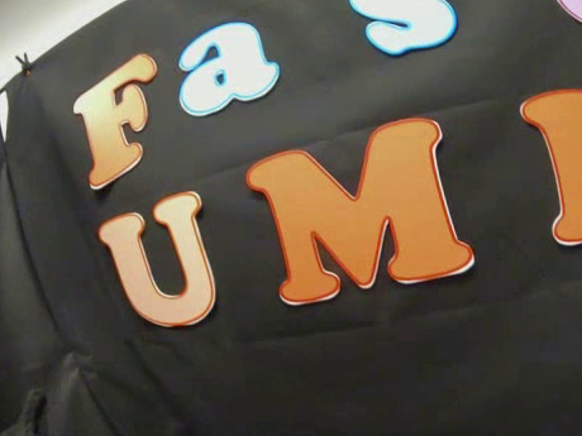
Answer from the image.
What is the distance between the camera and the surface at x=98, y=0?
104.0 cm
Tell me the distance from the viewpoint to the surface at x=477, y=374.
65.7 cm
Length of the straight line joining the surface at x=401, y=387 and the surface at x=47, y=84?
135.9 cm
Please compute the straight-line distance between the surface at x=477, y=374 and the surface at x=53, y=334.
109.4 cm
the camera and the surface at x=554, y=311 less than 30 cm apart? Write 1 for yes and 0 for no.
0
Who is nearer to the camera, the surface at x=401, y=387 or the surface at x=47, y=84?
The surface at x=401, y=387
Distance of the surface at x=554, y=311 relative to the surface at x=9, y=392?
140.7 cm
What's the depth to the surface at x=53, y=334?
97.8 cm
